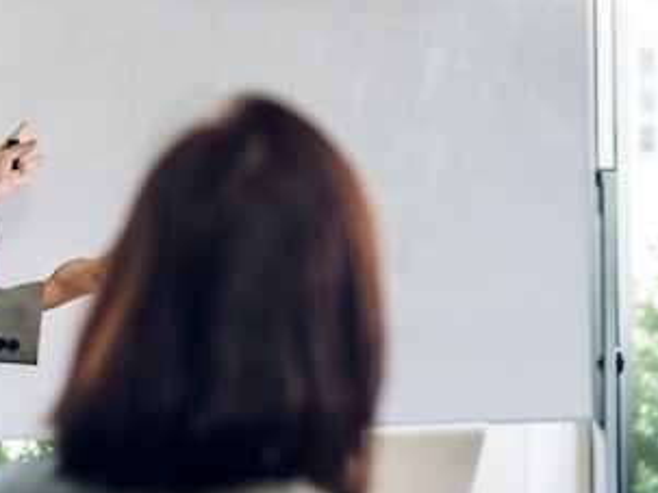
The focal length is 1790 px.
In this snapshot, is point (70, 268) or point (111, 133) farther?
point (111, 133)

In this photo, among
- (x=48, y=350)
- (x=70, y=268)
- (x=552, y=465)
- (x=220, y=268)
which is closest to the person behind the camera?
(x=220, y=268)

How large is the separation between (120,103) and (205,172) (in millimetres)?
2766

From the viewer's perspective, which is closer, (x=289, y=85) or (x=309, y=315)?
(x=309, y=315)

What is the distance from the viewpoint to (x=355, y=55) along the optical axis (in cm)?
398

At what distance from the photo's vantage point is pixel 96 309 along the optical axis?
42.7 inches

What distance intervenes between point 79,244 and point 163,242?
8.94 feet

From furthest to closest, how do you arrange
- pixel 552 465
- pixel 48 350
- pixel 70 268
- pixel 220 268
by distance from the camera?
pixel 552 465 > pixel 48 350 > pixel 70 268 > pixel 220 268

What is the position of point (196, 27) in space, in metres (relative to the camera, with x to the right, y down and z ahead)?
(-0.28, -0.47, 3.85)

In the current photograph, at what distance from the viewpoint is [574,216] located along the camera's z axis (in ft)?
13.3

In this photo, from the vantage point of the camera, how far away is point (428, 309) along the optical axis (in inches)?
156

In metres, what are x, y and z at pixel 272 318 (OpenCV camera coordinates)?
(-0.03, 0.04, 1.02)

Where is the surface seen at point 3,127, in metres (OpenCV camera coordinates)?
(-0.67, -0.24, 3.68)

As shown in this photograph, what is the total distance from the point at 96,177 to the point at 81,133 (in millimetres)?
96

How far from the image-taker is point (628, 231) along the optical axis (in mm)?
4758

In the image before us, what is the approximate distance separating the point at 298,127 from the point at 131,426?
21cm

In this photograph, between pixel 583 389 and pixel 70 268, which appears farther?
pixel 583 389

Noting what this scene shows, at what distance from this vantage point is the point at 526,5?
160 inches

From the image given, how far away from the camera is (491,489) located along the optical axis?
470 cm

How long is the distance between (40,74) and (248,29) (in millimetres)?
470

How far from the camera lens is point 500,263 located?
401 cm

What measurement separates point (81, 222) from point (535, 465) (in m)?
1.58

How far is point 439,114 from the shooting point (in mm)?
4013
